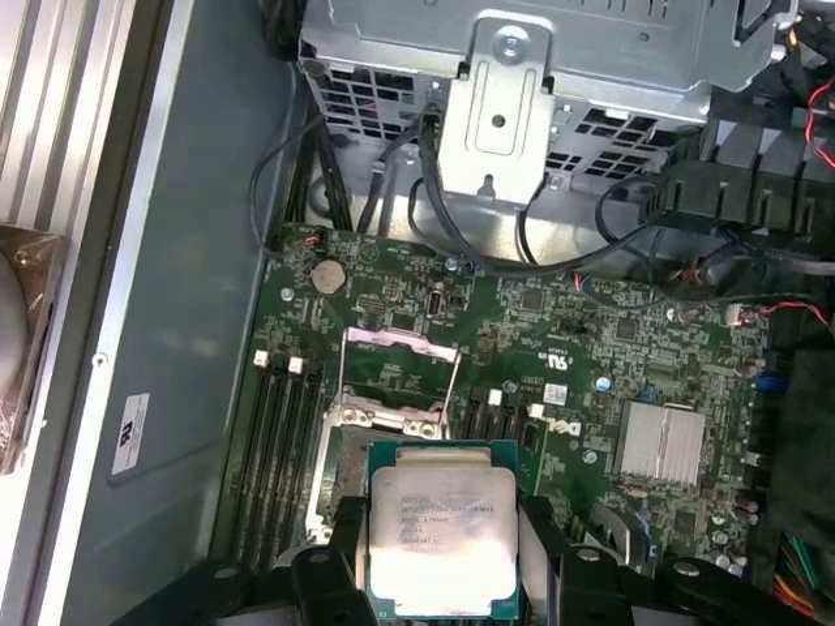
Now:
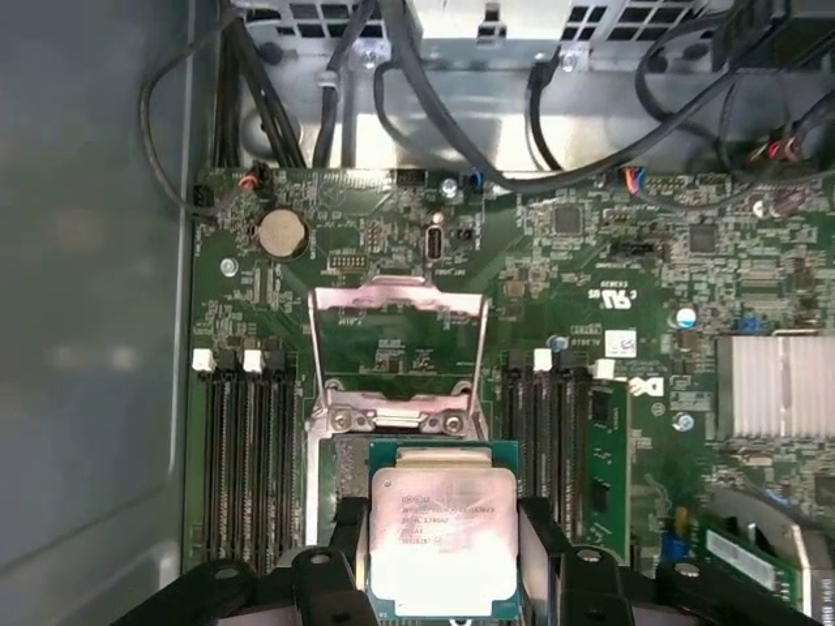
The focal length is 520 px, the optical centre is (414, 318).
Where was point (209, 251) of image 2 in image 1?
[274, 280]
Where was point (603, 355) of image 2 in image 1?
[541, 400]
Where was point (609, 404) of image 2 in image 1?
[534, 436]
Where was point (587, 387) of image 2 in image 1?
[524, 421]
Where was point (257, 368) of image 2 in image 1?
[298, 370]
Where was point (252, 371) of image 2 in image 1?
[294, 371]
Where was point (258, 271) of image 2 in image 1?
[307, 300]
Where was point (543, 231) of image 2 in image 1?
[513, 305]
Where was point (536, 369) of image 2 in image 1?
[490, 403]
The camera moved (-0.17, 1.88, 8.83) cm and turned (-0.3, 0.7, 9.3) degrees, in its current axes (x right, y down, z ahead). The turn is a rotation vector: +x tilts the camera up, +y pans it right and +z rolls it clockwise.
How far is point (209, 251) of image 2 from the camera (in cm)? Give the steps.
In image 1: (274, 280)
Lens distortion: small
Corrected for the turn = (274, 280) rotated by (0.3, -0.7, -9.3) degrees = (263, 301)
Shift in x = 263 - 209 = 54 px
Pixels from centre = 263 - 414 = -151 px
Depth = (focal length * move right - pixels from centre * move ahead) / shift = (520 * (-0.17) - (-151) * 8.83) / 54 = (-88.4 - (-1333.33)) / 54 = 1244.93 / 54 = 23.1 cm
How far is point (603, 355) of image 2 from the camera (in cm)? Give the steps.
In image 1: (541, 400)
Lens distortion: small
Corrected for the turn = (541, 400) rotated by (0.3, -0.7, -9.3) degrees = (546, 376)
Shift in x = 546 - 603 = -57 px
Pixels from centre = 546 - 414 = 132 px
Depth = (focal length * move right - pixels from centre * move ahead) / shift = (520 * (-0.17) - 132 * 8.83) / (-57) = (-88.4 - 1165.56) / (-57) = -1253.96 / (-57) = 22.0 cm
